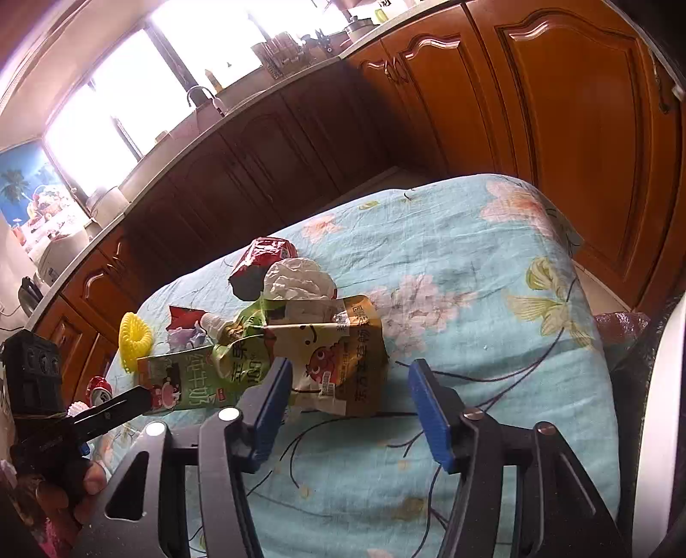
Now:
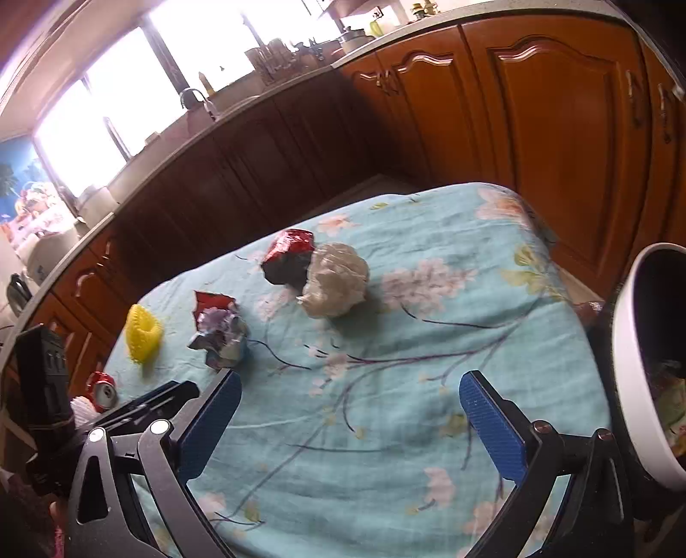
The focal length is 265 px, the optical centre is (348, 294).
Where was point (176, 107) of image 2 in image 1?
[184, 105]
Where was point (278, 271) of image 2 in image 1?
[246, 286]
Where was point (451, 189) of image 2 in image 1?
[455, 182]
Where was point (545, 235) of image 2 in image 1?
[568, 237]
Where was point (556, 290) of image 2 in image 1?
[580, 328]
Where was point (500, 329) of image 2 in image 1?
[496, 384]
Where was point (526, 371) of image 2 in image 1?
hidden
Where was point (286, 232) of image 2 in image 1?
[258, 241]
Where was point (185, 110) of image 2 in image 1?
[193, 108]
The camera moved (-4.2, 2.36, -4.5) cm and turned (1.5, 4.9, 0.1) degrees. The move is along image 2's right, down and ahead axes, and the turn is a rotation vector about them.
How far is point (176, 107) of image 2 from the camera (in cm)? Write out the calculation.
Match in image 1: (184, 105)
Lens distortion: too large to triangulate
Depth ≈ 119.9 cm
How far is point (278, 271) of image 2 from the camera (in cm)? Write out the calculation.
Match in image 1: (246, 286)
Lens distortion: small
With the camera's turn undone = (246, 286) rotated by (-1.5, -4.9, -0.1) degrees = (219, 293)
Shift in x = 219 − 278 = -59 px
Pixels from centre = 219 − 348 = -129 px
Depth = (focal length × move right − pixels from centre × move ahead) / shift = (265 × (-4.2) − (-129) × (-4.5)) / (-59) = (-1113 − 580.5) / (-59) = -1693.5 / (-59) = 28.7 cm
